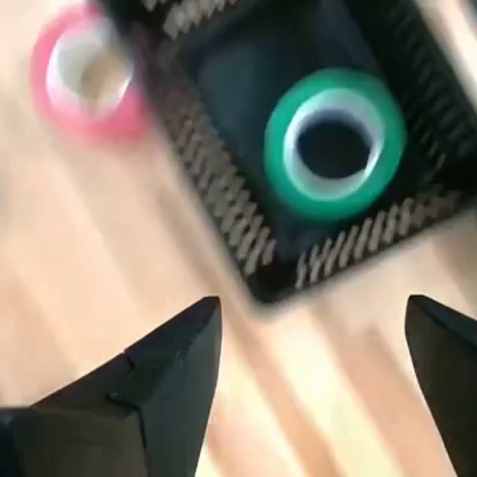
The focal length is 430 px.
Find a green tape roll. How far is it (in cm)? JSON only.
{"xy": [334, 143], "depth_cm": 20.1}
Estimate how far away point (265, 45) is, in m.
0.22
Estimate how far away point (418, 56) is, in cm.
19.2
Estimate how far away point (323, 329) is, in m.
0.23
